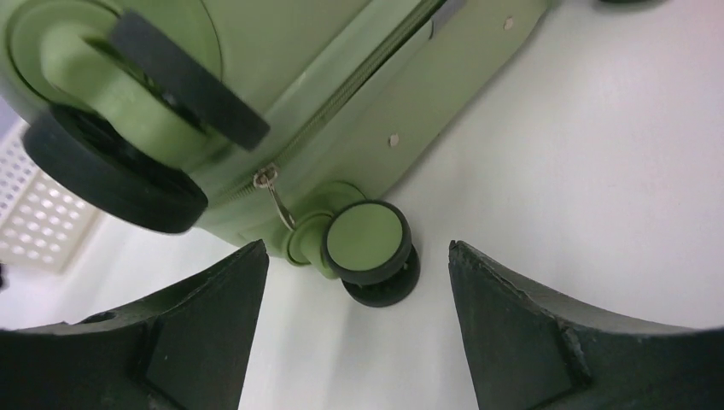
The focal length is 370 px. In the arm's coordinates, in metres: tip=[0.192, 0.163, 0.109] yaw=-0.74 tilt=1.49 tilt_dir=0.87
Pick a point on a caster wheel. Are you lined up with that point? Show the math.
Caster wheel: pixel (369, 243)
Going straight down, the gripper lands at: (431, 318)
Gap right in the picture ≈ -0.018 m
Gap up in the picture ≈ 0.031 m
Picture right, in the arm's axes = (cos(yaw), sin(yaw)) = (cos(-0.74), sin(-0.74)) = (0.738, -0.674)
Picture up, in the arm's axes = (-sin(yaw), cos(yaw)) = (0.674, 0.738)
Move = gap right · picture right + gap up · picture up = -0.018 · (0.738, -0.674) + 0.031 · (0.674, 0.738) = (0.008, 0.035) m
Goal = tip + move = (0.192, 0.163) + (0.008, 0.035) = (0.200, 0.198) m
Distance to move = √(0.008² + 0.035²) = 0.036 m
Lined up (within 0.02 m)? 0.036 ≥ 0.02, so no
